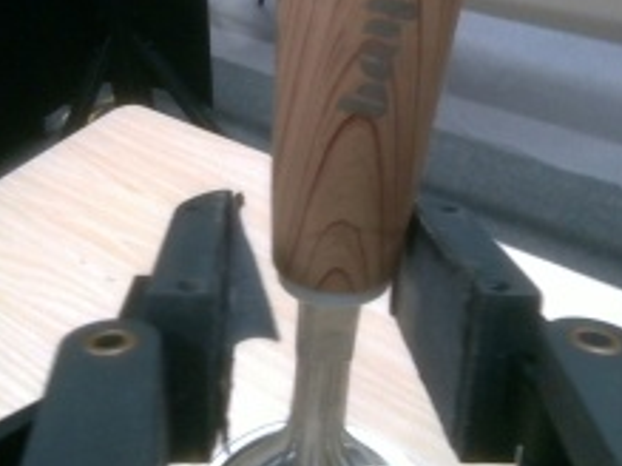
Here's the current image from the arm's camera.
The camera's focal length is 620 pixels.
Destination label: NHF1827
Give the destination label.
NHF1827
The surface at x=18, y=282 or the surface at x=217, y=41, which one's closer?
The surface at x=18, y=282
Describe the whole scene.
Two dark gripper jaws sit on either side of a brown, wood-grained piece with grey markings, which has a narrower pale shaft below it. A light wood-toned surface lies beneath, with a round, shiny base at the bottom of the shaft. The background has a dark area on the left and blurry grey-blue surfaces on the right.
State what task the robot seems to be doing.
The gripper seems to be grasping or positioning an upright object between its jaws.
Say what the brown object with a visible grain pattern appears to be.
It appears to be a wooden handle or a similar tapered wooden piece.
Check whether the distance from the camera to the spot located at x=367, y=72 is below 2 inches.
No
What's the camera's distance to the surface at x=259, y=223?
Roughly 20.5 inches
